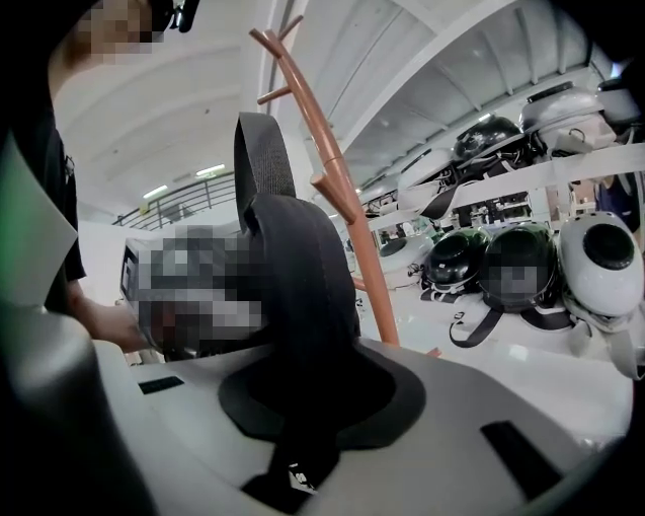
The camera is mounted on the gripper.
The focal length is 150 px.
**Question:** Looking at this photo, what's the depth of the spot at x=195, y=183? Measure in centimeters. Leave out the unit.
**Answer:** 341.5

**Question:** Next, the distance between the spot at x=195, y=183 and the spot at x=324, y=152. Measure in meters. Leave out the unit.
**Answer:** 5.206

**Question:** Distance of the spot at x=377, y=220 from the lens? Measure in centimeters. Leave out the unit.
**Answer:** 69.0

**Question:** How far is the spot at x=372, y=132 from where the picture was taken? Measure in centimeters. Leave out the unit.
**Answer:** 59.9

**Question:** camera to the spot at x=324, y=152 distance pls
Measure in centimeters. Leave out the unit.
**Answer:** 21.2

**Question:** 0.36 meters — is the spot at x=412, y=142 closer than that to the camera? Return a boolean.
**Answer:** false

